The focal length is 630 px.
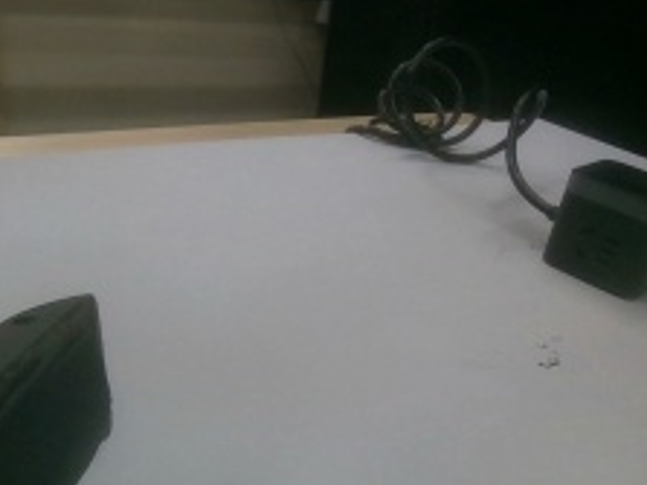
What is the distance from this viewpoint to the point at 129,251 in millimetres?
307

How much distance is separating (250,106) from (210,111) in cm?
11.9

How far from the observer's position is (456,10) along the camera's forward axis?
3.400ft

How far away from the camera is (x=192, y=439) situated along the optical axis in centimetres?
20.3

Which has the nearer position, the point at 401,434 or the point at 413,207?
the point at 401,434

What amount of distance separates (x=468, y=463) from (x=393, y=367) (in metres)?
0.06

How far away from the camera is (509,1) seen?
3.081 feet

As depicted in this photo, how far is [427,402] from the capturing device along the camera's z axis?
23.8 cm

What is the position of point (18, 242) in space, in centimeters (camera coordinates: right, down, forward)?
(-14.3, 0.0, 29.7)

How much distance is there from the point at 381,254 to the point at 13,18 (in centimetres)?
123.6

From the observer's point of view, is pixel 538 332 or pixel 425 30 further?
pixel 425 30

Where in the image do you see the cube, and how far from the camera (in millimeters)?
(622, 225), 330 millimeters

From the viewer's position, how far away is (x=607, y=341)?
0.986ft

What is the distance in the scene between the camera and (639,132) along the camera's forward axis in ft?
2.52

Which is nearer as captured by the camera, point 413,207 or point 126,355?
point 126,355

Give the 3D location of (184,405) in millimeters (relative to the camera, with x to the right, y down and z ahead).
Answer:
(-48, 57, 217)

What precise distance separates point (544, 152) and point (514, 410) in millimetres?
407

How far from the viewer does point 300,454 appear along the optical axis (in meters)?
0.20
